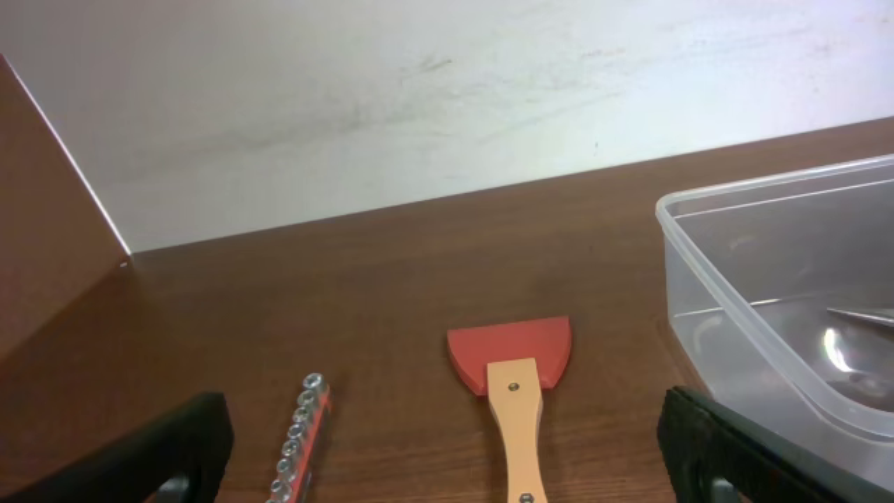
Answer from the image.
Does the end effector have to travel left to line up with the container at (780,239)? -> no
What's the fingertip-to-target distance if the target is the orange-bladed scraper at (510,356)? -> 24.2cm
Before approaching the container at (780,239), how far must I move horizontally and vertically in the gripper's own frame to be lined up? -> right by 22.5cm; down by 5.4cm
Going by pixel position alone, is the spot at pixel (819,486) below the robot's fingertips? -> yes
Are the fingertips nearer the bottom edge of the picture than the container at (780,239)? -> yes
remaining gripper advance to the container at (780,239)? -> 20.7cm
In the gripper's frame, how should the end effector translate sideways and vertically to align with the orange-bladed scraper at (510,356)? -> right by 4.5cm; down by 14.1cm
